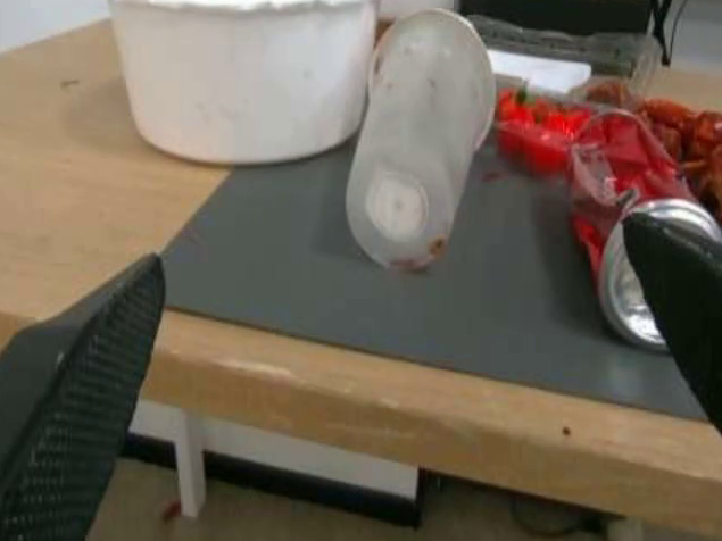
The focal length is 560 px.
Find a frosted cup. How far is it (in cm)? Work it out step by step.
Position in the image: (433, 83)
Edge pixels: (396, 266), (447, 11)
Apparent size = sqrt((447 - 396)^2 + (266 - 11)^2) = 260 px
True size: about 14.7 cm
Distance = focal length * true size / apparent size = 560 * 14.7 / 260 = 31.7 cm
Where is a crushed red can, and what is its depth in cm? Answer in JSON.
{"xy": [607, 185], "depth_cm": 29.6}
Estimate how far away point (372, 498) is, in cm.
113.1
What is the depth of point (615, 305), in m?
0.25
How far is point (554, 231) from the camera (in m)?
0.34
